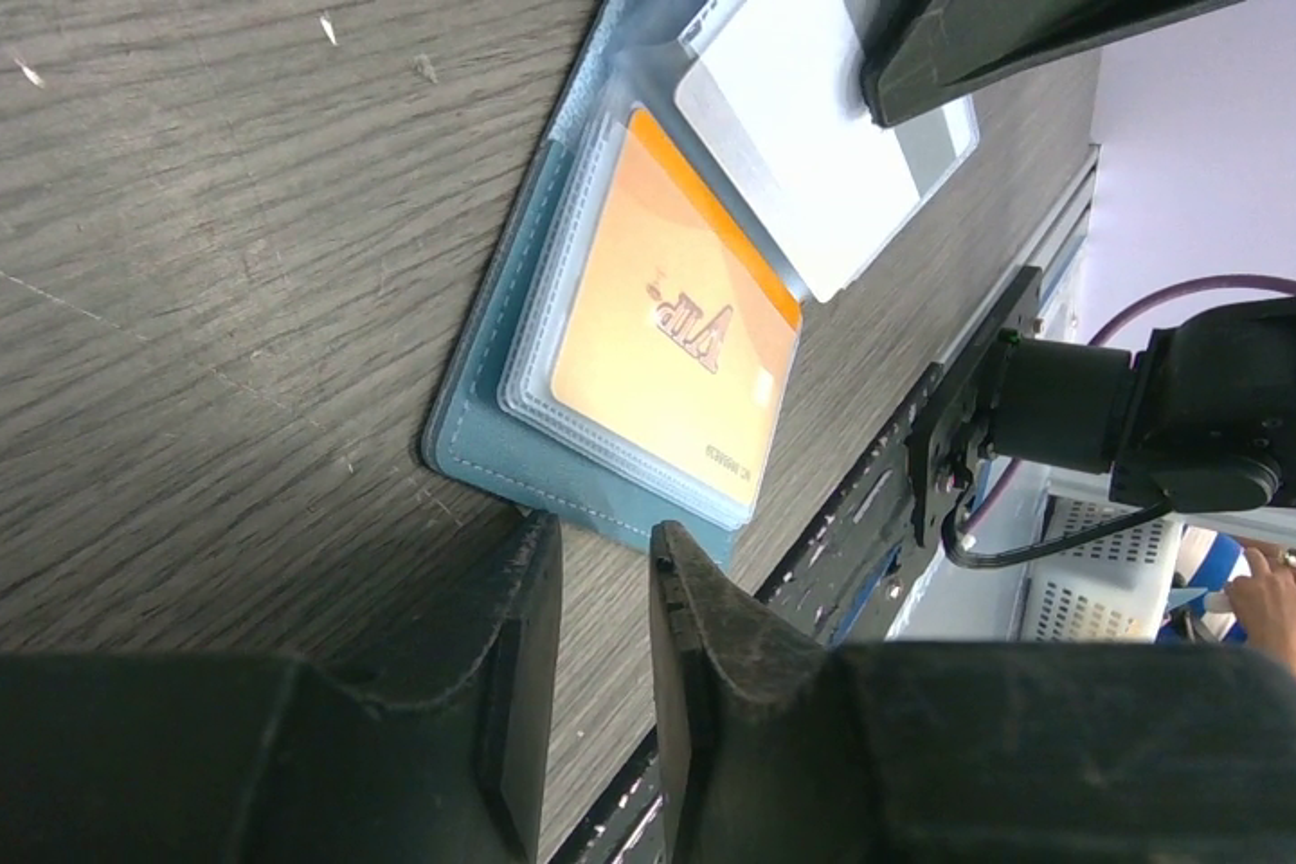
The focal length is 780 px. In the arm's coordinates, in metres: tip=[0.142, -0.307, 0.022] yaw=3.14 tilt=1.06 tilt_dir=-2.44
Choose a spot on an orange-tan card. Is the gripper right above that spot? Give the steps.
Orange-tan card: at (674, 359)
Going straight down, the gripper lands at: (578, 523)
Error right in the image ≈ 0.019 m
Error up in the image ≈ 0.031 m
Image right, in the arm's axes = (cos(yaw), sin(yaw)) = (cos(3.14), sin(3.14)) = (-1.000, 0.002)
Image up, in the arm's axes = (-sin(yaw), cos(yaw)) = (-0.002, -1.000)
Move = error right × image right + error up × image up = 0.019 × (-1.000, 0.002) + 0.031 × (-0.002, -1.000) = (-0.019, -0.031) m
Target = tip + move = (0.142, -0.307) + (-0.019, -0.031) = (0.123, -0.338) m
Length of the move = √((-0.019)² + (-0.031)²) = 0.036 m
Lined up (within 0.02 m)? 0.036 ≥ 0.02, so no
